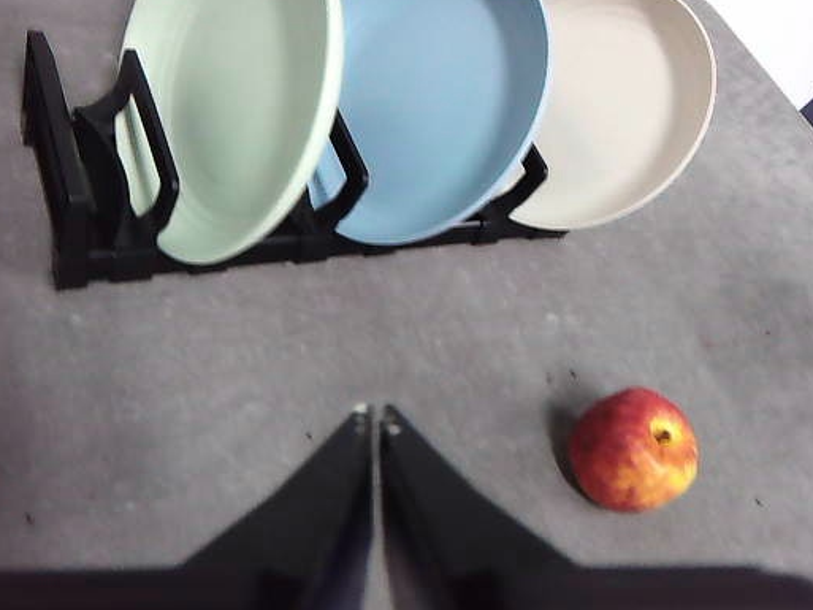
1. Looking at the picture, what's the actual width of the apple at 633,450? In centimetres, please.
8.0 cm.
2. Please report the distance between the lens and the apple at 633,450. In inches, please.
17.2 in.
